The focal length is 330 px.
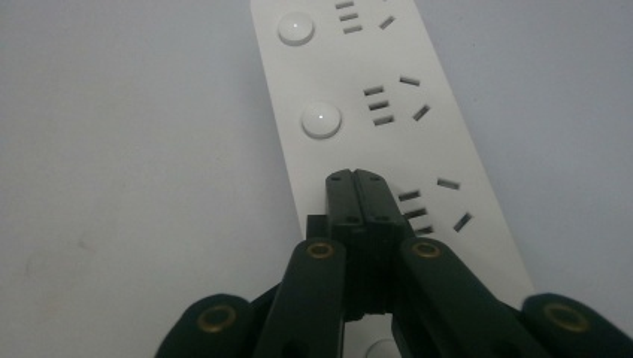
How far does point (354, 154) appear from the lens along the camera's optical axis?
11.1cm

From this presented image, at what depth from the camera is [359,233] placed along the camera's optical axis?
7.2 centimetres

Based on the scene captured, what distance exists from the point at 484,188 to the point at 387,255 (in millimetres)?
52

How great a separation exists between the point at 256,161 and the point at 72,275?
0.09m

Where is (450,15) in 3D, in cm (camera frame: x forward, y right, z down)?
(16.5, 6.9, -8.5)

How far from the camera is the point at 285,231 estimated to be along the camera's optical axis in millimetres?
137

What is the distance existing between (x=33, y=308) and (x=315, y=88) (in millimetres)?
146

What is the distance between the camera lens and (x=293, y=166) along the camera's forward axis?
11.2cm

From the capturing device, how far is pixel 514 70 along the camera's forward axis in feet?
0.51

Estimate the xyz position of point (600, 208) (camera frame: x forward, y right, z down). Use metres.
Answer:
(0.137, 0.122, 0.012)

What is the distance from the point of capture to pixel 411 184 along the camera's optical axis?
0.11m

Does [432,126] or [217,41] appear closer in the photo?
[432,126]

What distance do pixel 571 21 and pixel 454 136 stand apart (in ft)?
0.38

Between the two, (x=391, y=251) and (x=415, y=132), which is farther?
(x=415, y=132)

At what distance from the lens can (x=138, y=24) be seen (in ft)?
0.56

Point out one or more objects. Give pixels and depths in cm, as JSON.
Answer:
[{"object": "socket group", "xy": [417, 212], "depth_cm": 10.6}]

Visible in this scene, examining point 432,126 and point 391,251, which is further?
point 432,126

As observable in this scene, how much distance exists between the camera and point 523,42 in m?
0.16
